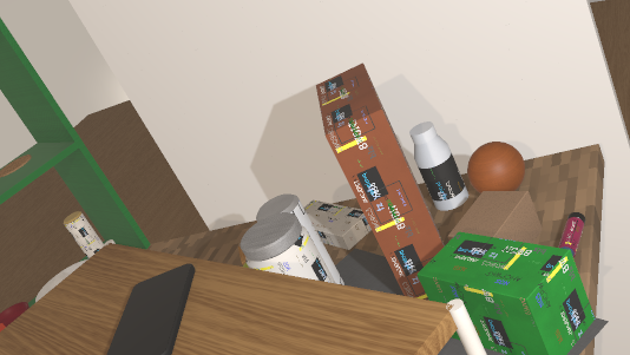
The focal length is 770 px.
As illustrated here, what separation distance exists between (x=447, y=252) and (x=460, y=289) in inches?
2.10

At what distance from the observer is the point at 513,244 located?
69.0 centimetres

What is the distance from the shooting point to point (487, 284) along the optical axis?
0.66 meters

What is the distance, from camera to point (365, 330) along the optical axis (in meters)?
0.54

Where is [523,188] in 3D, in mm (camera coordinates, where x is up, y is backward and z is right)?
(-13, -920, 248)

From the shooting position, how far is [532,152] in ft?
3.75

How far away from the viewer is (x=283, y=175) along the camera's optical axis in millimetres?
1314

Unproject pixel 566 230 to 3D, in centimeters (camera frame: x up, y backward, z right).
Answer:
(-5.4, -78.2, 25.6)

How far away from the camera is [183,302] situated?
0.69 meters

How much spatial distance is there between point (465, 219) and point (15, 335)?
1.614 ft

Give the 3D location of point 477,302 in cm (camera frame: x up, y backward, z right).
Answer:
(-11.0, -67.3, 14.3)

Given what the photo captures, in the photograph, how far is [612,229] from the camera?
3.842 ft

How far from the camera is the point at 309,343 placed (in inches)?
21.96

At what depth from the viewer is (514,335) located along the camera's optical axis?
26.05 inches
